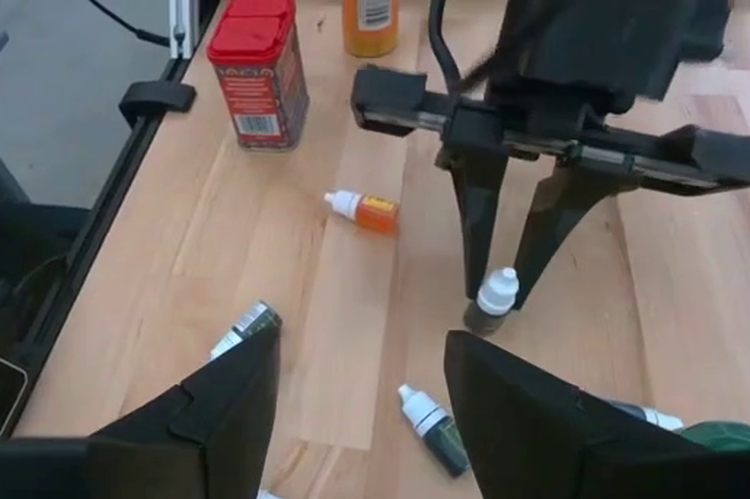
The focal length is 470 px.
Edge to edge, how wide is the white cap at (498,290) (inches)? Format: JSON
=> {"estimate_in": 0.7}
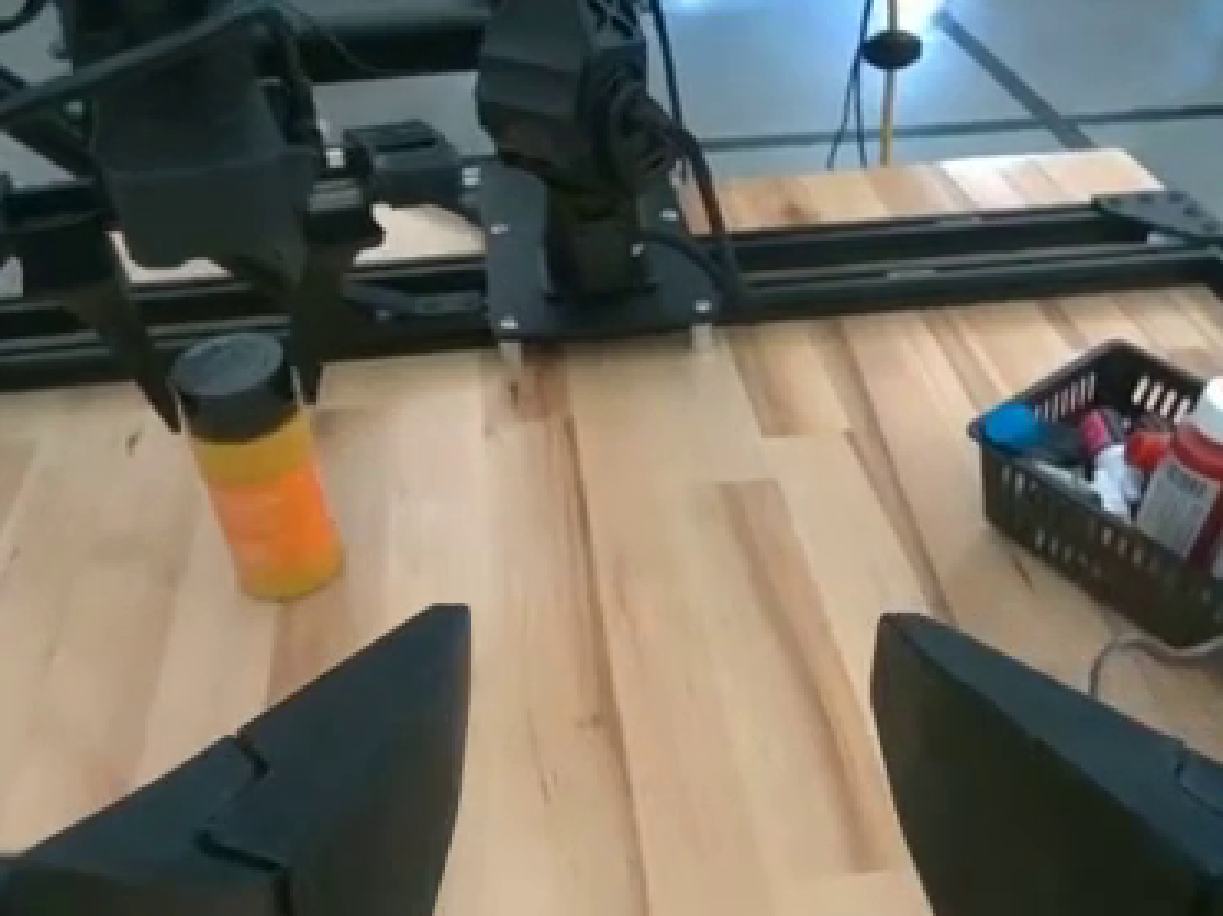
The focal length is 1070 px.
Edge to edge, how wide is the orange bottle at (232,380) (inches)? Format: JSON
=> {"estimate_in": 1.7}
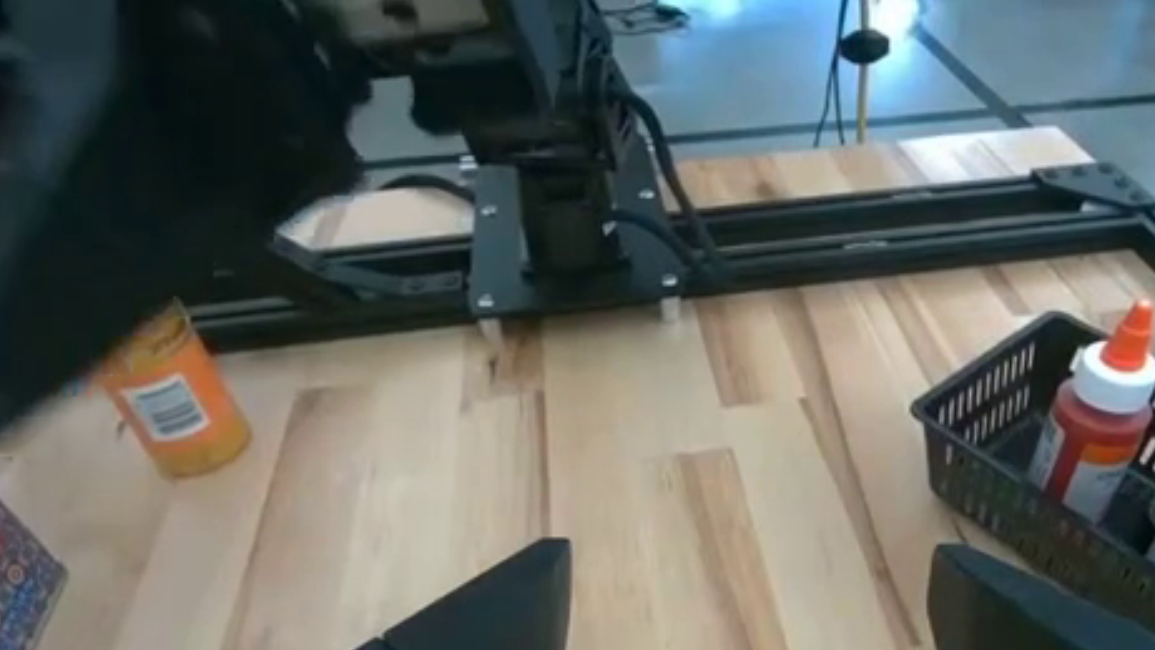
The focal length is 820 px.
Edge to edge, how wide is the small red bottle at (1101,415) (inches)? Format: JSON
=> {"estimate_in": 1.2}
